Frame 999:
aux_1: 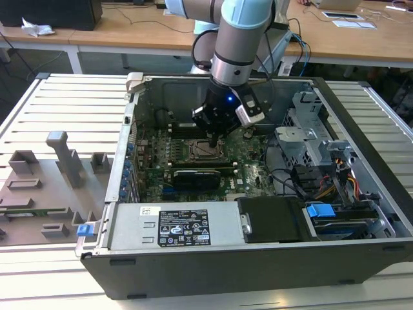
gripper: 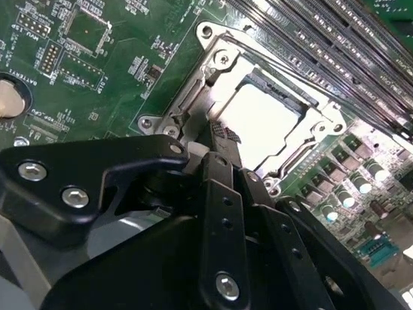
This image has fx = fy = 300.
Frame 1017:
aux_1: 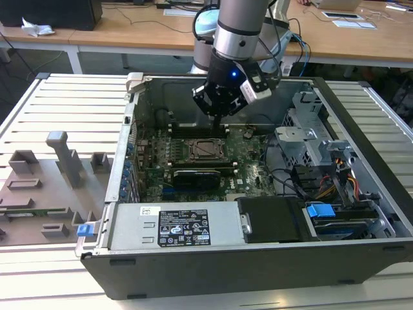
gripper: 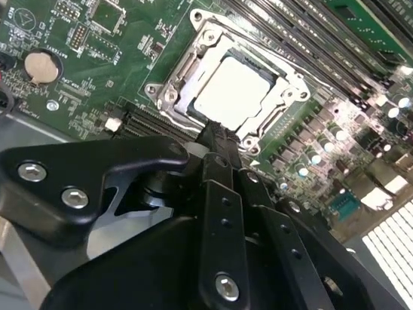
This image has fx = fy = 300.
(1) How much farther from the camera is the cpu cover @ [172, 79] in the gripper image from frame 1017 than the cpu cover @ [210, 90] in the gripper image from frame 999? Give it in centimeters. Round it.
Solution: 5 centimetres
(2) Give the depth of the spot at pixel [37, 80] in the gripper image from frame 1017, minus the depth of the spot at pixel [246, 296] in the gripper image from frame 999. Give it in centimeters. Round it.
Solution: 12 centimetres
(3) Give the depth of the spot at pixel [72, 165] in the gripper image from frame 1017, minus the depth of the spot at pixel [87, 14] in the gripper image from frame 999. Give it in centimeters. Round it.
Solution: -5 centimetres
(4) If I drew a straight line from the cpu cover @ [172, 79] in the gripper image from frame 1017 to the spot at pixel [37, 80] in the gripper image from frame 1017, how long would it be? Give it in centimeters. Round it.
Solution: 9 centimetres
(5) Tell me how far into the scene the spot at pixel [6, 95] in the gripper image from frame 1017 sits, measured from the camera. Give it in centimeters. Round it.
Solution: 19 centimetres
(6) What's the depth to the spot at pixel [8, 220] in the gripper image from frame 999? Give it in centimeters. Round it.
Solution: 7 centimetres
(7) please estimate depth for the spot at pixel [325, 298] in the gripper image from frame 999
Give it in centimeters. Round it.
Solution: 7 centimetres
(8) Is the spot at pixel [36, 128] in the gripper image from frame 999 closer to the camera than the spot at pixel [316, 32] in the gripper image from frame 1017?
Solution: yes
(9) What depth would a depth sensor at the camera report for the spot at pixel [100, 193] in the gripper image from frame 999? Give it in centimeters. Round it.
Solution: 7 centimetres
